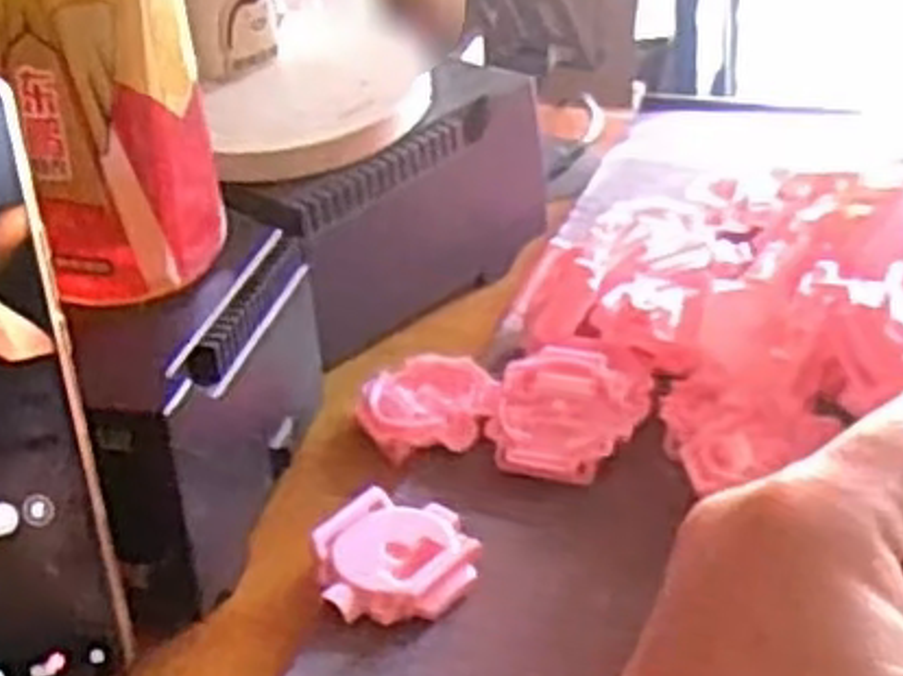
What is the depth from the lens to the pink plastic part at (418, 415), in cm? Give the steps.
Opposite edges: (355, 408), (493, 408)
Physical size across the view ≈ 5.4 cm
Apparent size = 493 − 355 = 138 px
Focal length ≈ 1300 px
Distance = focal length × physical size ÷ apparent size = 1300 × 5.4 ÷ 138 = 50.9 cm
